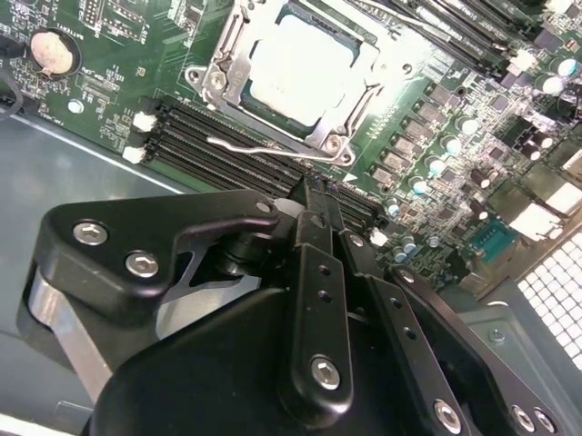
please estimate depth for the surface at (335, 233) Around 13cm.
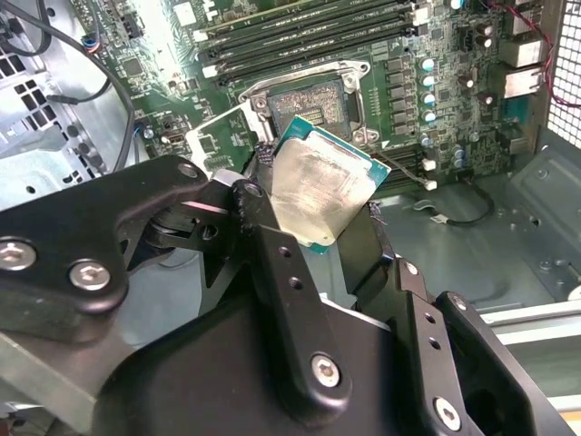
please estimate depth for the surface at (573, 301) Around 20cm.
